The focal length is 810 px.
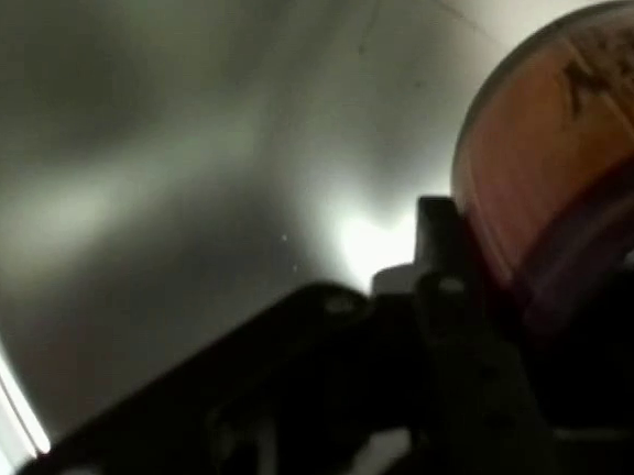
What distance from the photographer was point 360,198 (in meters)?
0.307

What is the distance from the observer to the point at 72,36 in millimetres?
226

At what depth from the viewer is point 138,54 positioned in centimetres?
25.0

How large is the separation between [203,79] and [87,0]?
0.063m

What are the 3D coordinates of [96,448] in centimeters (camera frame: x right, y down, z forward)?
(-2.5, 2.4, 9.4)

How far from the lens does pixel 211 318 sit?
0.990 feet

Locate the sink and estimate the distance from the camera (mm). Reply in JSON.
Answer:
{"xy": [129, 56], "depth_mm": 248}

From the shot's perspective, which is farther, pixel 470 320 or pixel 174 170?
pixel 174 170

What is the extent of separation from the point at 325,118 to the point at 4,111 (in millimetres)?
114

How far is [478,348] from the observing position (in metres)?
0.103

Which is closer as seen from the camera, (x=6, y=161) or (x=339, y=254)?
(x=6, y=161)

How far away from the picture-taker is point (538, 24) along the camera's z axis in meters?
0.247

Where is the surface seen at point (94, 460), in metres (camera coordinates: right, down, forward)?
(-0.025, 0.025, 0.092)

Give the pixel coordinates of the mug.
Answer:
(624, 121)

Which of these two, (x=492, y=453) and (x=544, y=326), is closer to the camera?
(x=492, y=453)

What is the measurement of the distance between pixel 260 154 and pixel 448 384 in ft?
0.710

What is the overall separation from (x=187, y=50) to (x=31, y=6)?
6.4cm

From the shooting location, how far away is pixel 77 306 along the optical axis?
0.904 feet

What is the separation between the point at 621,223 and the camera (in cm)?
11.4
